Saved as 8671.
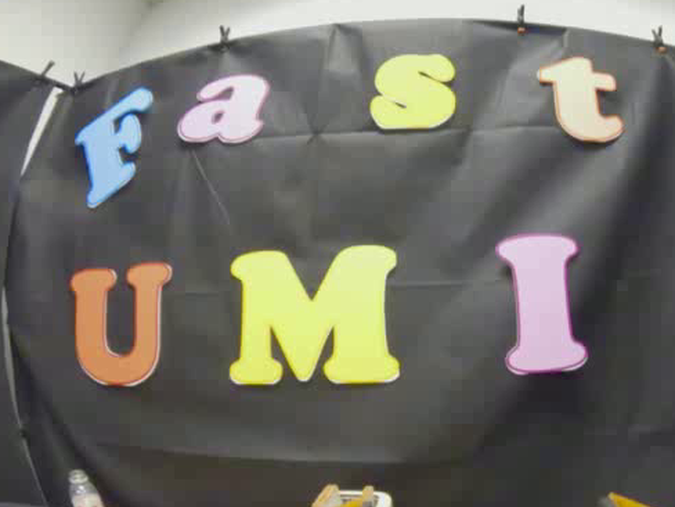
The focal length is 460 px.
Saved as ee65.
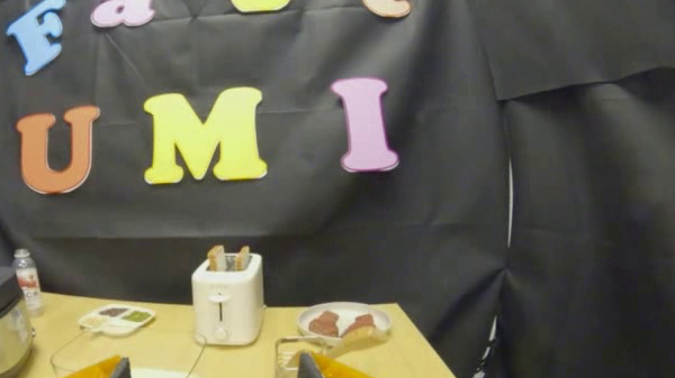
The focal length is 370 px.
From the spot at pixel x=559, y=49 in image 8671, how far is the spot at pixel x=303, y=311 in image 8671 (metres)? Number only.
0.943
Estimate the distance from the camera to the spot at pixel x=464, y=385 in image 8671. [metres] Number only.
0.766
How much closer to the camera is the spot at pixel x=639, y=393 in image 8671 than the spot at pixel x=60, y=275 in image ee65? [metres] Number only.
0.127
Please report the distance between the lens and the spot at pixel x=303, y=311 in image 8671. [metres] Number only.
0.884
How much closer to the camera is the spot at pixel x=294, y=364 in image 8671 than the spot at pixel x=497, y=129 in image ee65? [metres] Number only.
0.202
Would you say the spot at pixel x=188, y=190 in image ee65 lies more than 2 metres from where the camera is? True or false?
False
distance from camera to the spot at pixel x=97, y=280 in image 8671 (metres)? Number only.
0.985
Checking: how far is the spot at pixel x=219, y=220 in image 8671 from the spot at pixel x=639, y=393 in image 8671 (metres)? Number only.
0.987
